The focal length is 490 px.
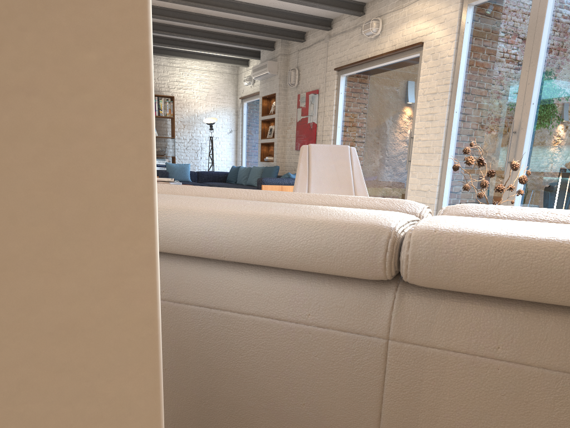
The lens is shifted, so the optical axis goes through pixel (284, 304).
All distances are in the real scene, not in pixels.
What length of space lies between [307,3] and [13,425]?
23.8 ft

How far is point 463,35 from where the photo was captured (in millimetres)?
5281

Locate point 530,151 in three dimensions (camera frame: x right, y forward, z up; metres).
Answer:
(2.40, 4.73, 1.49)

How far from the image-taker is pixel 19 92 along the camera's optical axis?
0.36 meters

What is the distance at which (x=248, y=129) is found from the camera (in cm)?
1125

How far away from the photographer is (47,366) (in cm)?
42

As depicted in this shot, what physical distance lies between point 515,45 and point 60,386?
5.66m

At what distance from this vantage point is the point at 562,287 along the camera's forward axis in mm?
635

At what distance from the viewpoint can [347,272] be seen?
77 centimetres

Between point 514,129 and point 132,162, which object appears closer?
point 132,162

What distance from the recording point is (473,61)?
17.3 feet

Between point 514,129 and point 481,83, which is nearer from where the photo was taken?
point 514,129

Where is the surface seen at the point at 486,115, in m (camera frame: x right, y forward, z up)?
(2.15, 5.18, 2.01)

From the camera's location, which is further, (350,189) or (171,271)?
(350,189)

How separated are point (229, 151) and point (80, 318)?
11938 millimetres

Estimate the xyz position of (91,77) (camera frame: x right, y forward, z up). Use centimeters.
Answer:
(-15, 38, 18)

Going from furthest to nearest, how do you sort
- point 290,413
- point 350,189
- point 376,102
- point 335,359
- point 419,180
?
point 376,102
point 419,180
point 350,189
point 290,413
point 335,359

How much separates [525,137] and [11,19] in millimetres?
5229

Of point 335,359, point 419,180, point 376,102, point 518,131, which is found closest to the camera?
point 335,359

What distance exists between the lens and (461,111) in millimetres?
5473

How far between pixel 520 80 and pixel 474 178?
1046mm

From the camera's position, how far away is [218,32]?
28.0 feet

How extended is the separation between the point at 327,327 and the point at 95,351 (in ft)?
1.44
